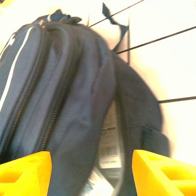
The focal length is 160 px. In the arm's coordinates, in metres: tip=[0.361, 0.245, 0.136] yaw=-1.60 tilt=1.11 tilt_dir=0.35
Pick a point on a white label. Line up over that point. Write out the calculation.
White label: pixel (109, 141)
Where the gripper would land: (157, 173)
Gap right in the image ≈ -0.032 m
Gap up in the image ≈ 0.033 m
Image right, in the arm's axes = (cos(yaw), sin(yaw)) = (cos(-1.60), sin(-1.60)) = (-0.029, -1.000)
Image up, in the arm's axes = (-sin(yaw), cos(yaw)) = (1.000, -0.029)
Move = gap right * image right + gap up * image up = -0.032 * (-0.029, -1.000) + 0.033 * (1.000, -0.029) = (0.034, 0.031) m
New position = tip + move = (0.361, 0.245) + (0.034, 0.031) = (0.395, 0.276) m
Distance to move = sqrt(0.034^2 + 0.031^2) = 0.046 m
Already lined up (within 0.02 m)? 0.046 >= 0.02, so no
